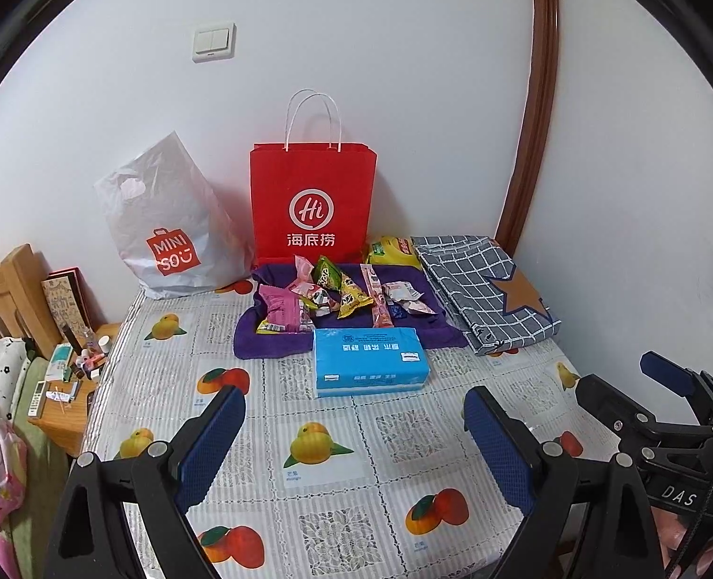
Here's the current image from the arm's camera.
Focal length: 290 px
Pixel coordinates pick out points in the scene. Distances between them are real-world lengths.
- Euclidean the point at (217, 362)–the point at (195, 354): 4.5 centimeters
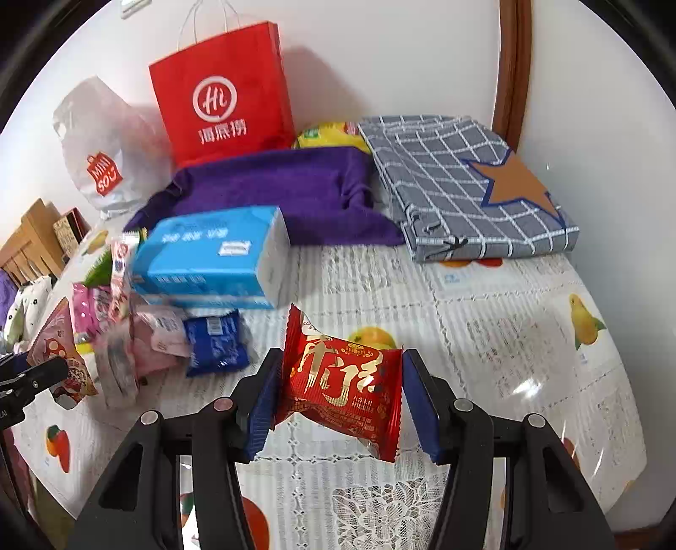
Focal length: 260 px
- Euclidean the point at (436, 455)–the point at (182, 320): 22.2 centimeters
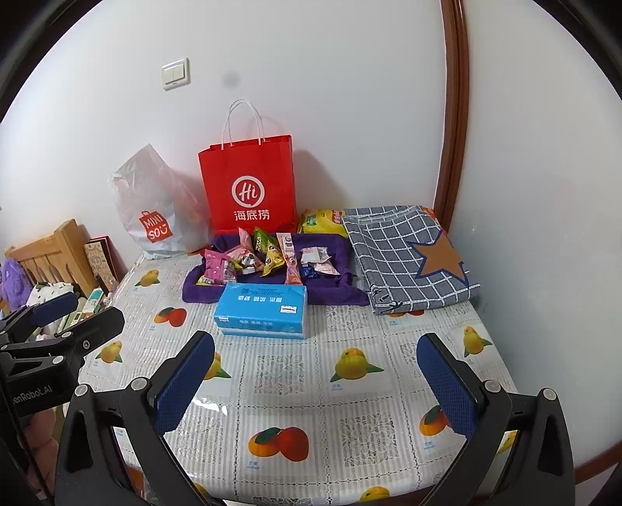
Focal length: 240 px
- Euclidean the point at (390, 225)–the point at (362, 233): 10.3 centimeters
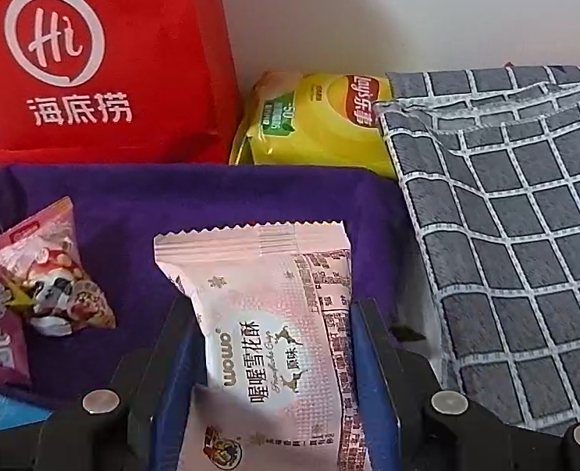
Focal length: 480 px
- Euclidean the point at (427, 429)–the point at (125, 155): 34.8 centimeters
